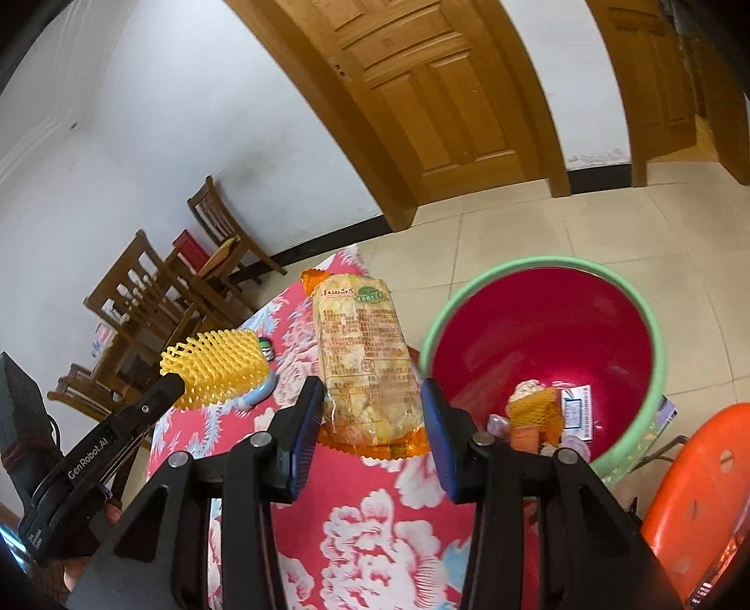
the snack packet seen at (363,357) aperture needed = 3.9 centimetres
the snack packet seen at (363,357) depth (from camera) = 11.8 centimetres
